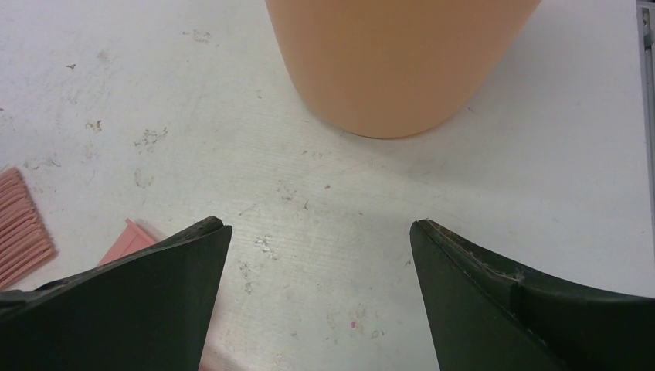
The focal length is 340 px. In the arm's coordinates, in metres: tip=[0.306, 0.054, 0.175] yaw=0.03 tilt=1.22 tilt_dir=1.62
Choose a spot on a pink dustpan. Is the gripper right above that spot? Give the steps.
Pink dustpan: pixel (135, 239)
Where the gripper would land: (330, 268)
Offset right in the image ≈ -0.191 m
Offset up in the image ≈ 0.027 m
Image right, in the arm's axes = (cos(yaw), sin(yaw)) = (cos(0.03), sin(0.03)) = (1.000, 0.030)
Image up, in the arm's axes = (-sin(yaw), cos(yaw)) = (-0.030, 1.000)
Move = offset right × image right + offset up × image up = -0.191 × (1.000, 0.030) + 0.027 × (-0.030, 1.000) = (-0.192, 0.021) m
Goal = tip + move = (0.306, 0.054) + (-0.192, 0.021) = (0.114, 0.075) m
Length of the move = √((-0.192)² + 0.021²) = 0.193 m
Lined up (within 0.02 m)? 0.193 ≥ 0.02, so no
